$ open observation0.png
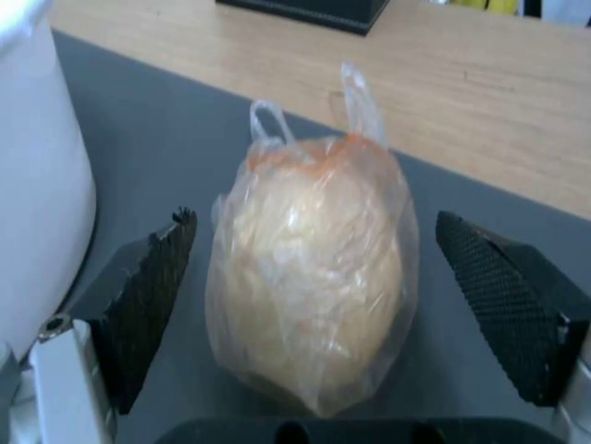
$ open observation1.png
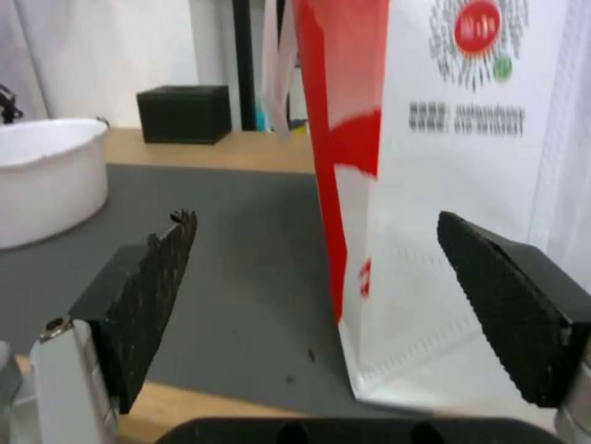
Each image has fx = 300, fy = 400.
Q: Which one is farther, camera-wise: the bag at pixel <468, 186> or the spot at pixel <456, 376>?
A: spot at pixel <456, 376>
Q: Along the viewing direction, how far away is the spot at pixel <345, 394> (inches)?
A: 9.7
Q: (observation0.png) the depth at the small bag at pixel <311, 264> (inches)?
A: 3.4
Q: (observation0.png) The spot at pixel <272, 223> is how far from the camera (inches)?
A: 3.7
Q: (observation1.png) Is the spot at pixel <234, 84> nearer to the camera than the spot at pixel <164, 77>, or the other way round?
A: spot at pixel <164, 77>
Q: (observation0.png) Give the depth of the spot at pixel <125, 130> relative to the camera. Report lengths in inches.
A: 8.8
